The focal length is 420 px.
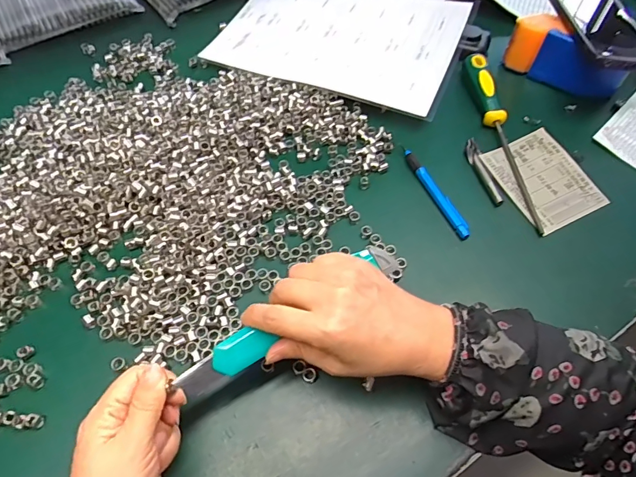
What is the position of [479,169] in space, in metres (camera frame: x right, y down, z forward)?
(0.173, -0.074, 0.446)

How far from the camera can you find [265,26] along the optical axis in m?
0.57

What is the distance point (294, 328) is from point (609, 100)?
50.7 centimetres

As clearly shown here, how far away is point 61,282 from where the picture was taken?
396mm

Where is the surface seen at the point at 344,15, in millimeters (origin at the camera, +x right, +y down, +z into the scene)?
(37, -303, 578)

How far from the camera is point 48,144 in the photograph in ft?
1.58

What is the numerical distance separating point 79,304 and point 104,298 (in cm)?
2.2

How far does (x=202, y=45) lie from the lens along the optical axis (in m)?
0.58

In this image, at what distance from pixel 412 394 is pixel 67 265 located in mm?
327

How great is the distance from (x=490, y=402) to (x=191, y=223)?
0.30 meters

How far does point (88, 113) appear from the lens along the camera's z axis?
0.50 meters

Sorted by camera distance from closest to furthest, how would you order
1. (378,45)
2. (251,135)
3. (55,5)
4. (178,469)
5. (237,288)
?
(178,469) < (237,288) < (251,135) < (378,45) < (55,5)

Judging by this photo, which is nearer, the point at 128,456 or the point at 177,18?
the point at 128,456

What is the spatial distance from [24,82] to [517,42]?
0.63 m

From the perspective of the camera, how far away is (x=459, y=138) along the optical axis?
0.48m

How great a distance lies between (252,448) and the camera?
1.050 feet

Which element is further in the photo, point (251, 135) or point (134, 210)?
point (251, 135)

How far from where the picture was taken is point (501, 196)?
0.43 meters

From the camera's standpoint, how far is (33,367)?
35.5 cm

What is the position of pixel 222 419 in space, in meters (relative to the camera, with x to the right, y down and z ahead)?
(-0.073, 0.140, 0.332)

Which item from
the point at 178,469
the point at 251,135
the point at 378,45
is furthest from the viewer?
the point at 378,45

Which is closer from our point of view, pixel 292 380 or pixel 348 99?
pixel 292 380

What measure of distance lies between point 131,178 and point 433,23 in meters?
0.42
